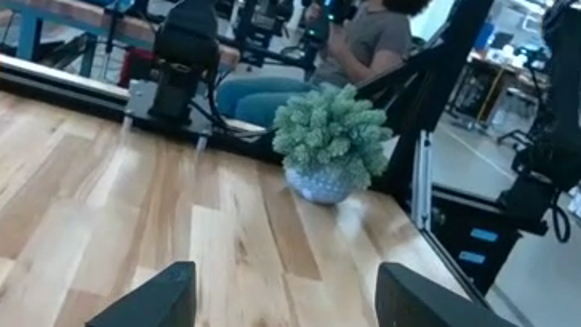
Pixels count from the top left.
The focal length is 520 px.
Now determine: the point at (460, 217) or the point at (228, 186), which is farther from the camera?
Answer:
The point at (460, 217) is deeper.
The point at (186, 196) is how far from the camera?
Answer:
Close to 58 centimetres.
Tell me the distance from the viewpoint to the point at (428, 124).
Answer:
The camera is 80 centimetres from the point at (428, 124).
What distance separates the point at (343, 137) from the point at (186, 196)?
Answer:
Estimated: 20 centimetres.
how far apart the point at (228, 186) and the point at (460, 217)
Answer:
Around 42 centimetres, point to point.
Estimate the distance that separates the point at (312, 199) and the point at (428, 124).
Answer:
Estimated: 24 centimetres.
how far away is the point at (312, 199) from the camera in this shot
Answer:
About 68 centimetres.
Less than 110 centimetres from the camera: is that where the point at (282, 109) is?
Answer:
yes
